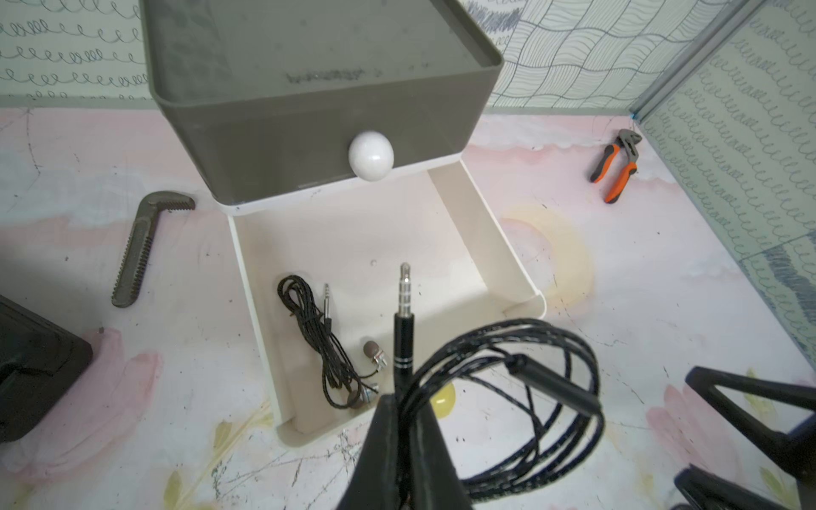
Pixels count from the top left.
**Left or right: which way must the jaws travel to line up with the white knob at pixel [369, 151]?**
left

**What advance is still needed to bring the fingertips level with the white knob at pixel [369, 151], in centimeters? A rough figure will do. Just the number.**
12

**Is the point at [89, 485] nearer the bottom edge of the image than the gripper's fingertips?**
yes

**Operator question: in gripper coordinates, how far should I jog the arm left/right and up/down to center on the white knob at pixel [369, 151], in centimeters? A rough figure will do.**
2 to the left, 6 up

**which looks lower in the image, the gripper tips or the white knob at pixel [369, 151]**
the gripper tips

